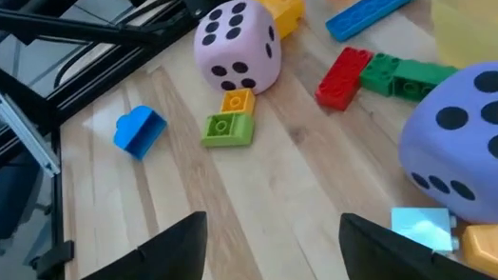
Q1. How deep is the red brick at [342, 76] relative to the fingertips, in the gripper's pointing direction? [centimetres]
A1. About 23.0 centimetres.

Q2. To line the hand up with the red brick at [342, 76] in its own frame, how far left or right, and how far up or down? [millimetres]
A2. It's 86 millimetres right and 36 millimetres up in the gripper's frame.

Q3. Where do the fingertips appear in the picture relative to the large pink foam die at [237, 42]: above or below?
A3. In the picture, the fingertips are below the large pink foam die at [237, 42].

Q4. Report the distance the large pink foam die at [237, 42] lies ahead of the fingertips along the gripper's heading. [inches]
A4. About 9.4 inches.

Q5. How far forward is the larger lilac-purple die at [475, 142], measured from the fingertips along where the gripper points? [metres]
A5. About 0.078 metres, forward only.

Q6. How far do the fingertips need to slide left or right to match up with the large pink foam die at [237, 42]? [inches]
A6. Maybe 0.8 inches left.

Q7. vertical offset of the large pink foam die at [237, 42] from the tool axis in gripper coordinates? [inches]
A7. It's 2.7 inches up.

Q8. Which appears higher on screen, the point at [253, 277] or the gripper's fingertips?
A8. The gripper's fingertips are higher in the image.

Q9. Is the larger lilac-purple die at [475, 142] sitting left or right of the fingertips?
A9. I'd say right.

